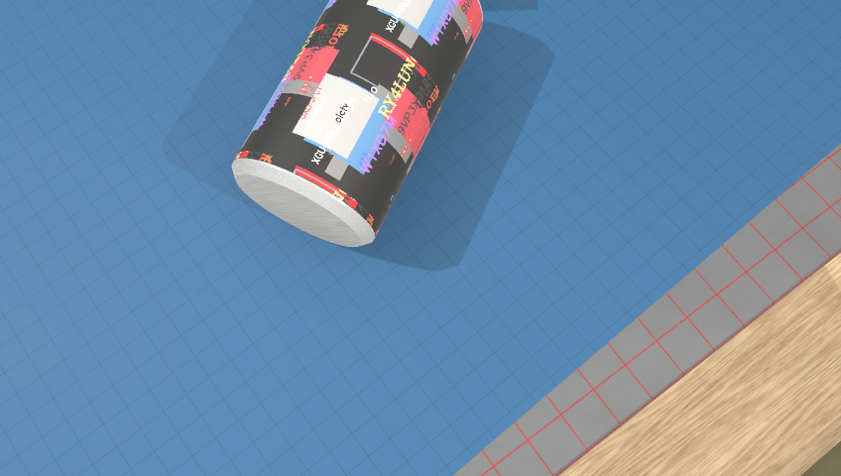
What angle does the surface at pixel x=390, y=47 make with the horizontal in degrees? 19 degrees
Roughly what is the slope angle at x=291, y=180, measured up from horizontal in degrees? 44 degrees
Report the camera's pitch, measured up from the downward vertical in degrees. 18 degrees
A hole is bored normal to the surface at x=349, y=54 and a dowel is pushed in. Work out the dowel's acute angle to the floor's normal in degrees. 4 degrees
